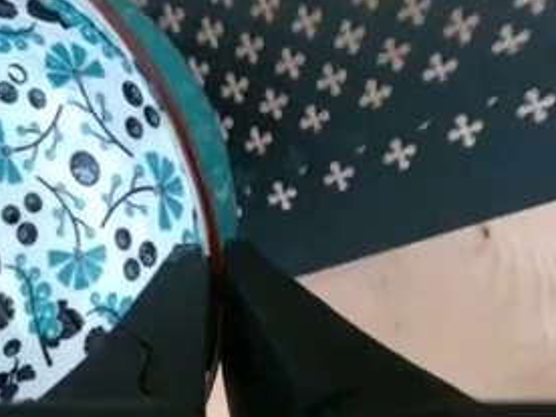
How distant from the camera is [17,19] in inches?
5.37

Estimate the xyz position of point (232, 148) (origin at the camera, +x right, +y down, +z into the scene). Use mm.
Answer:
(-13, -17, 180)

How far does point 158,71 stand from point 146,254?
57 mm

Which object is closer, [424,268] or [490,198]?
[490,198]

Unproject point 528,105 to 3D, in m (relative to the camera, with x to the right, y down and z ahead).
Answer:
(0.057, -0.024, 0.164)

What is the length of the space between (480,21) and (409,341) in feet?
0.752

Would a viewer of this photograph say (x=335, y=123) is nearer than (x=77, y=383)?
No

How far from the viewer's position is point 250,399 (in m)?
0.084

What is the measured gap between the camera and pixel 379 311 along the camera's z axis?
0.357 metres

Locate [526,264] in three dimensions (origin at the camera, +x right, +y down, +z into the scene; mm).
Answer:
(114, 25, 338)

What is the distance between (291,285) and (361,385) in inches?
1.07

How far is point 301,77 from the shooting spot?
170mm

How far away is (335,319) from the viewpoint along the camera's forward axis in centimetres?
8.0

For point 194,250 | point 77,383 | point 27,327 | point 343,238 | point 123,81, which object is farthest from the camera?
point 343,238

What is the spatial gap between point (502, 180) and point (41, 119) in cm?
11.3

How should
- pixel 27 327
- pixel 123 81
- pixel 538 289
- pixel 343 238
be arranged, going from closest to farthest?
1. pixel 123 81
2. pixel 27 327
3. pixel 343 238
4. pixel 538 289

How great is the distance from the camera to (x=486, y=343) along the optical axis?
353 mm

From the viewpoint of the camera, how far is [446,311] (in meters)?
0.351

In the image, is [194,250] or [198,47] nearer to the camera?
[194,250]

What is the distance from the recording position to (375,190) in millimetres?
177

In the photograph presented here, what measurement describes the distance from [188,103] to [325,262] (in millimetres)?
86

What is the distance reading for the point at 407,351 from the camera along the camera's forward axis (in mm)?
361

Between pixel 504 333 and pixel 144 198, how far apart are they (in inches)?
9.99
